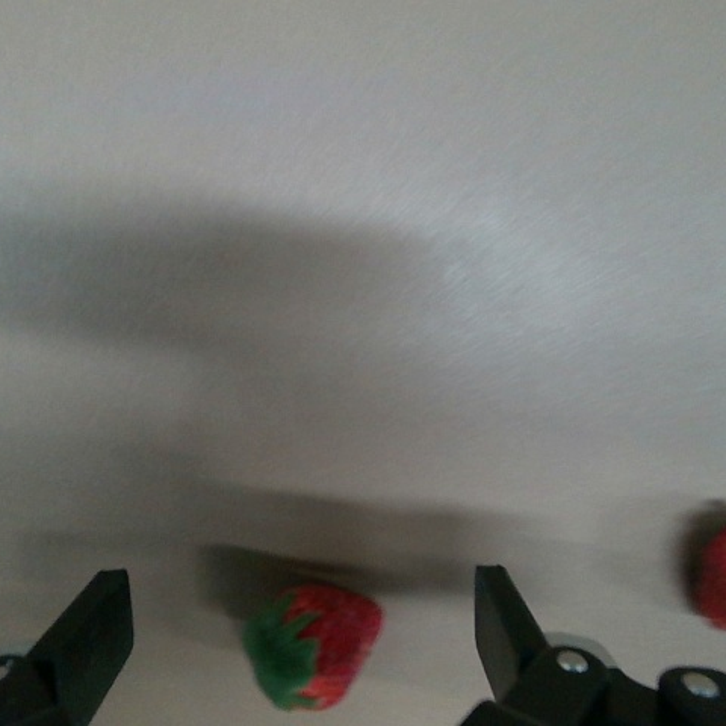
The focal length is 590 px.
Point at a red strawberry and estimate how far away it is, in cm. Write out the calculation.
Pixel: (306, 646)
Opposite edges: (258, 616), (357, 671)
Apparent size = sqrt((357 - 258)^2 + (671 - 616)^2) = 113 px
True size ≈ 3.0 cm
Distance from the camera = focal length * true size / apparent size = 590 * 3.0 / 113 = 15.7 cm
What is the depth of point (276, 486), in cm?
16.4
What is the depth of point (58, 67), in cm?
14.5
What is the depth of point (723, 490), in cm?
16.7
